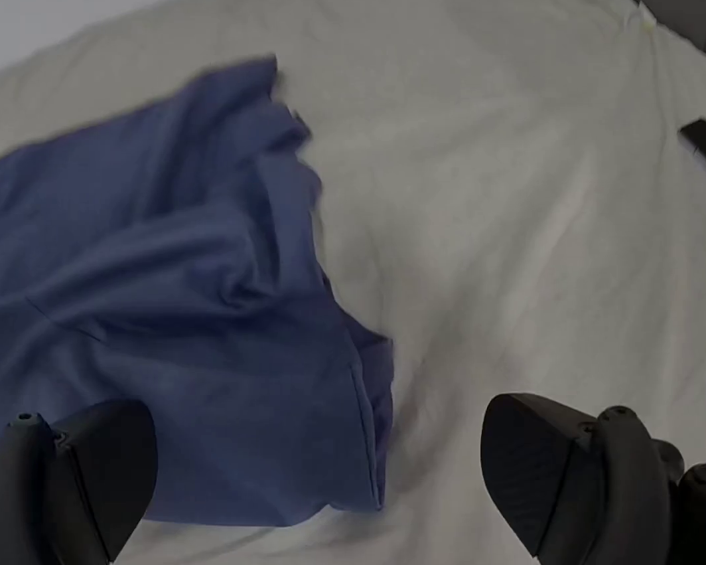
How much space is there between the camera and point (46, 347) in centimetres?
17.8

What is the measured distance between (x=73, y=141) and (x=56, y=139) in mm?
30

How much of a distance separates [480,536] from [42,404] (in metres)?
0.235

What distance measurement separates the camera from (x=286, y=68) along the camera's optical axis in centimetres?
33.1

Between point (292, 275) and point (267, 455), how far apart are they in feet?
0.296

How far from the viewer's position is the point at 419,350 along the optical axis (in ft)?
0.610

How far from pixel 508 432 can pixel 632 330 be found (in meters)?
0.141

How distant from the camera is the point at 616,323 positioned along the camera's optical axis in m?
0.181

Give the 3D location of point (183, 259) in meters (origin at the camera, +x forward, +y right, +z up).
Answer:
(0.190, -0.092, 0.011)

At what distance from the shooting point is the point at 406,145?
256 millimetres

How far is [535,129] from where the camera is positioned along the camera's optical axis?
0.836 feet

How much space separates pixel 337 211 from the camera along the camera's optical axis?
0.762ft

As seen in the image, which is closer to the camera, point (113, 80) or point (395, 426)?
point (395, 426)

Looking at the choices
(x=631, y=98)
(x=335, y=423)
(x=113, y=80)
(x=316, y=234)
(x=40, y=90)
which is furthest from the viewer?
(x=40, y=90)

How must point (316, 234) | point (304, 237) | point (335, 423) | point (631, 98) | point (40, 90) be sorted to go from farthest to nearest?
1. point (40, 90)
2. point (631, 98)
3. point (316, 234)
4. point (304, 237)
5. point (335, 423)

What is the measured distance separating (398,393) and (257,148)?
0.599 feet

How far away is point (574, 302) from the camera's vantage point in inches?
7.46

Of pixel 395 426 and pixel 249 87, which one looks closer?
pixel 395 426

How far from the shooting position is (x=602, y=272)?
0.196m

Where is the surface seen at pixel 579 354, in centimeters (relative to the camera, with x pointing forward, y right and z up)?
(17.6, 11.9, -4.1)

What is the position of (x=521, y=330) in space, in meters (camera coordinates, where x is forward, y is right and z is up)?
(0.186, 0.088, -0.027)

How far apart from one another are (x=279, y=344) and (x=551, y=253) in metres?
0.161
